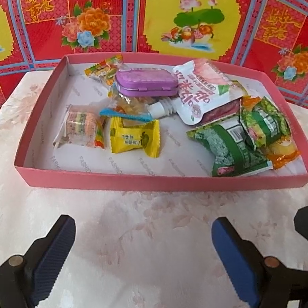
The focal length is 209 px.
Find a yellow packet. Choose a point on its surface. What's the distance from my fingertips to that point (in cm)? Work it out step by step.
Where the fingertips would meet: at (141, 216), depth ~ 13.1 cm
Yellow packet: at (134, 139), depth ~ 17.2 cm
Ahead = object depth - fingertip depth = 17.2 - 13.1 = 4.1 cm
Right of the fingertips ~ -0.7 cm
Down from the fingertips ~ -5.3 cm
Straight-line distance = sqrt(ahead**2 + right**2 + down**2) = sqrt(4.1**2 + (-0.7)**2 + (-5.3)**2) = 6.7 cm
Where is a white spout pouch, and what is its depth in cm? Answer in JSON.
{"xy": [196, 91], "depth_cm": 19.3}
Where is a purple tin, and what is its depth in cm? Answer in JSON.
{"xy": [147, 84], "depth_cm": 17.6}
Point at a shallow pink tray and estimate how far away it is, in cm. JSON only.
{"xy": [160, 181], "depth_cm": 14.7}
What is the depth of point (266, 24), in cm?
18.2
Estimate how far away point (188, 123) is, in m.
0.195
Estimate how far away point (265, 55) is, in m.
0.220
